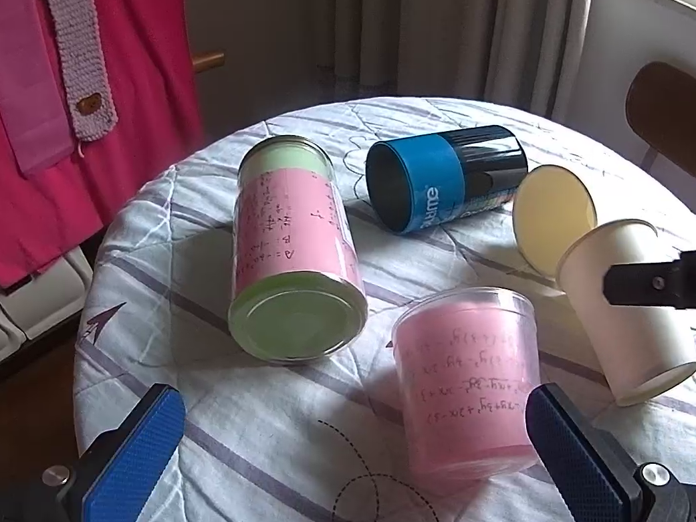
1. If we want the blue-black can near (430, 179) and the white paper cup near (646, 348) less likely to touch, which way should the blue-black can near (430, 179) be nudged sideways in the picture, left or right?
Left.
2. Suppose the white paper cup near (646, 348) and the blue-black can near (430, 179) trade spots. Would the white paper cup near (646, 348) then be the one farther left in the image?
Yes.
3. Would it be accurate to say the white paper cup near (646, 348) is farther from the camera than the blue-black can near (430, 179)?
No.
